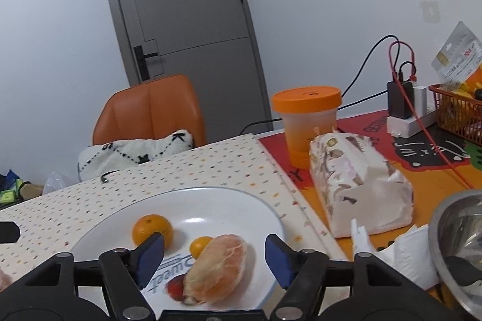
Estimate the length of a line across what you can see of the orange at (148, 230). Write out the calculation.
Real size ≈ 4.1 cm
Opposite edges: (132, 229), (173, 232)
Apparent size = √((173 - 132)² + (232 - 229)²) = 41 px
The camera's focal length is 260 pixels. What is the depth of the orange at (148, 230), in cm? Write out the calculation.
Depth = focal length × real size / apparent size = 260 × 4.1 / 41 = 26.0 cm
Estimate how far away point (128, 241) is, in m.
0.265
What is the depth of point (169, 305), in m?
0.189
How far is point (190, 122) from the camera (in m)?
0.827
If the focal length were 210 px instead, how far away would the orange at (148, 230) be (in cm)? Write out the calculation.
Depth = focal length × real size / apparent size = 210 × 4.1 / 41 = 21.0 cm
